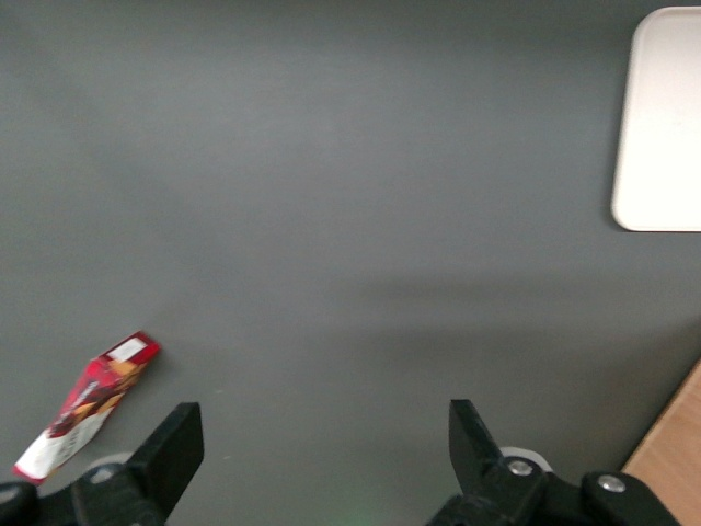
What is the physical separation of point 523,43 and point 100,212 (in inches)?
23.35

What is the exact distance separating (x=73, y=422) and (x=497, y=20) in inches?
28.97

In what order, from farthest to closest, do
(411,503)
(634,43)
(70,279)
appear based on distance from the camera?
(411,503) → (70,279) → (634,43)

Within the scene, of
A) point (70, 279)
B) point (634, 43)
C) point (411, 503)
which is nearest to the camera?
point (634, 43)

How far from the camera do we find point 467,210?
564mm

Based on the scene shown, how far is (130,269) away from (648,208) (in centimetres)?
70.7

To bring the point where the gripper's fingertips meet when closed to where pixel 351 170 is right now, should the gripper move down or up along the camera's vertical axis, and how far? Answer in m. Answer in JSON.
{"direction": "up", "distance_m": 0.181}

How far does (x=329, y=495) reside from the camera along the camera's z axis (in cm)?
66.5

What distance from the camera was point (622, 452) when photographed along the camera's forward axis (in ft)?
2.078

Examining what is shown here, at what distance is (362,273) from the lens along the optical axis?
0.587m

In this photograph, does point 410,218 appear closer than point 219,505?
Yes

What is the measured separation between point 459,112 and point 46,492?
33.50 inches

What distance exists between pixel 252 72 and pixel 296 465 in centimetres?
56.6

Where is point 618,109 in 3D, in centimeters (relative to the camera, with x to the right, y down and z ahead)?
(33.3, -20.1, 53.1)

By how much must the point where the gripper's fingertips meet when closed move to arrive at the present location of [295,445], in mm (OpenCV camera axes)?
(-77, 218, 484)

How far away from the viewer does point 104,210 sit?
579mm

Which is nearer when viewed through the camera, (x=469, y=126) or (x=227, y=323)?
(x=469, y=126)

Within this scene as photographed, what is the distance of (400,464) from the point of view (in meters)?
0.649

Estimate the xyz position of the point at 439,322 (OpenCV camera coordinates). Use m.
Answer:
(0.121, 0.076, 0.599)

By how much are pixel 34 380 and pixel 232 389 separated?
0.302 meters

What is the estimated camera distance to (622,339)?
596 millimetres

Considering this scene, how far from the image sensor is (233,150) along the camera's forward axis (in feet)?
1.824

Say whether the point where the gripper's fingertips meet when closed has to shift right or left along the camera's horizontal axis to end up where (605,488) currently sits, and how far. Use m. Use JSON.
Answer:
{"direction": "right", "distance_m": 0.068}

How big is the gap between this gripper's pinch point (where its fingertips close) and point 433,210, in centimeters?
43.8

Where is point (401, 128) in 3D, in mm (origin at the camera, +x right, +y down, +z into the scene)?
(61, -180, 544)

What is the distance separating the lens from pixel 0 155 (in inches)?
22.28

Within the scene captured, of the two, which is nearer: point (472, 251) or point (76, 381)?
point (472, 251)
